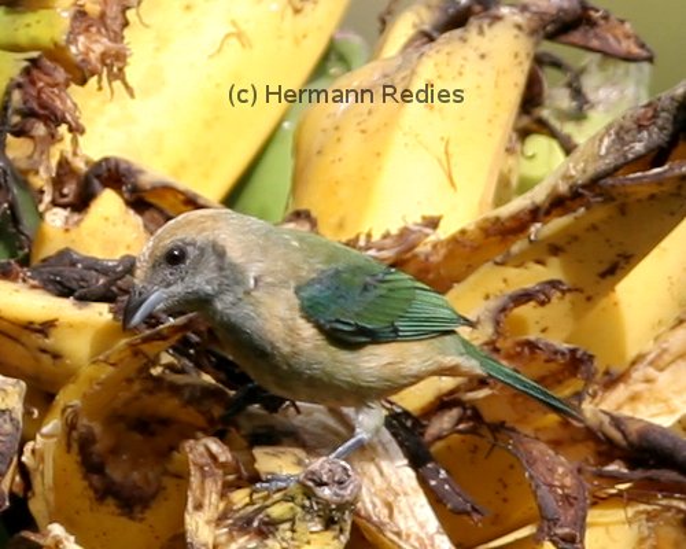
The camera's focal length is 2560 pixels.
**To pick up the small bird at (309, 316), how wide is it across?**
around 46 mm

**please estimate depth for the small bird at (309, 316)**
around 748 mm

**So how long's the small bird at (309, 316)?**
around 137 mm

